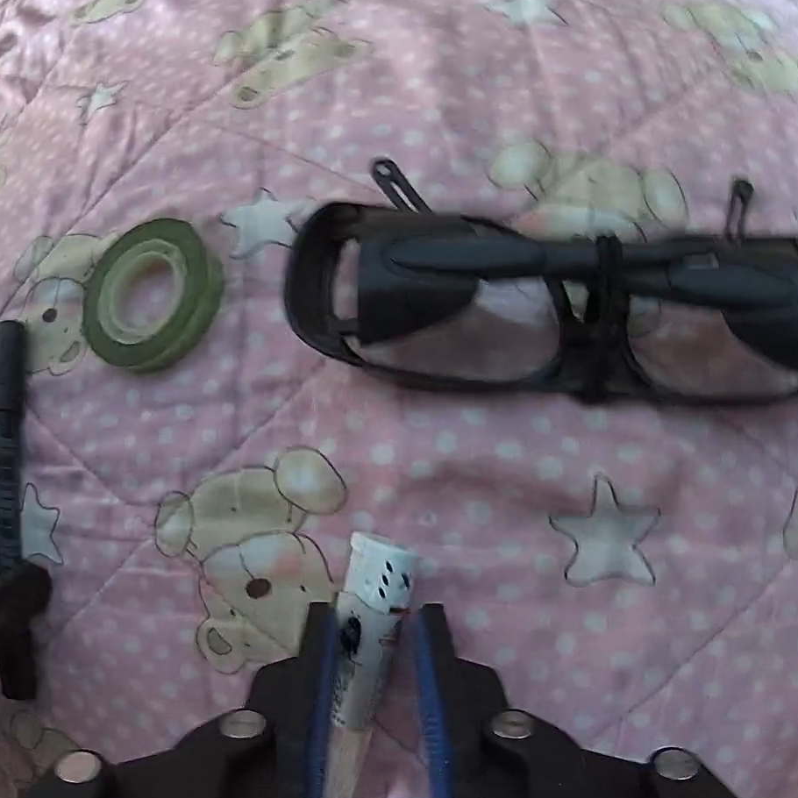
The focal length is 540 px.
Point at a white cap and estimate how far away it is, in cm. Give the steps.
Pixel: (378, 570)
Opposite edges: (374, 609), (386, 540)
Apparent size = sqrt((386 - 374)^2 + (609 - 540)^2) = 70 px
Real size: about 1.6 cm
Depth = focal length * real size / apparent size = 540 * 1.6 / 70 = 12.3 cm
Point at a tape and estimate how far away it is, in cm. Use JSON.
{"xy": [149, 348], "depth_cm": 14.7}
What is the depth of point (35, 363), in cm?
16.6
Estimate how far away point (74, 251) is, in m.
0.17
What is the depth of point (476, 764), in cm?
7.2
